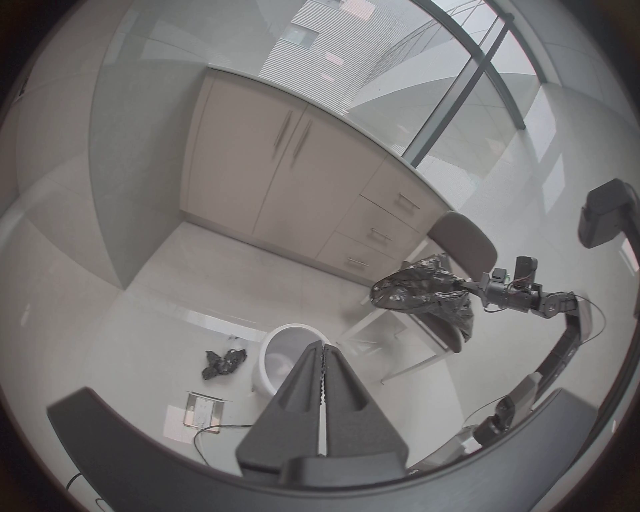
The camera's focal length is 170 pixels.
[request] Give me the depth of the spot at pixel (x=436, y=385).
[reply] 86.3 centimeters
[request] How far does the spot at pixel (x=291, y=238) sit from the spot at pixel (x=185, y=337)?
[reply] 65.4 centimeters
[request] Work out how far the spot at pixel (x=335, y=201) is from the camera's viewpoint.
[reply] 76.7 centimeters
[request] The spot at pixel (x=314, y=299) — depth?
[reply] 94.1 centimeters
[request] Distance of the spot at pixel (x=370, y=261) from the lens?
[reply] 103.5 centimeters
